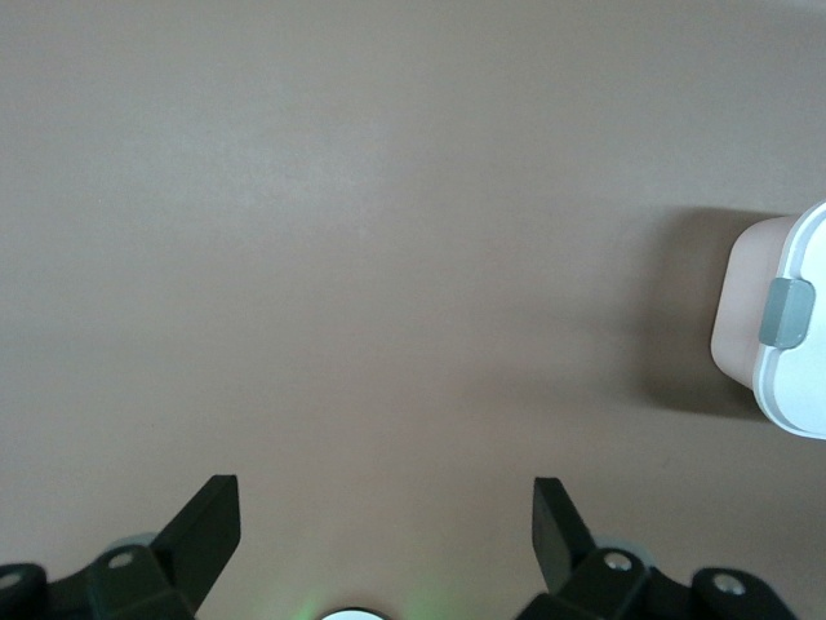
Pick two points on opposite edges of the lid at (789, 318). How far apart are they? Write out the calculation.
Real span ~ 19.6 cm
Opposite edges: (789, 231), (789, 432)
Span in the image = 432 - 231 = 201 px
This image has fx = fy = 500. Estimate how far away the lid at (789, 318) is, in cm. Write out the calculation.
Depth = focal length * real span / span in the image = 500 * 19.6 / 201 = 48.8 cm
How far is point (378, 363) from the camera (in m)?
0.65
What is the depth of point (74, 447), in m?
0.68
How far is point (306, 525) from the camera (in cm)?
68.5
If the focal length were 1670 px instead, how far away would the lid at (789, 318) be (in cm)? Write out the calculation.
Depth = focal length * real span / span in the image = 1670 * 19.6 / 201 = 162.8 cm
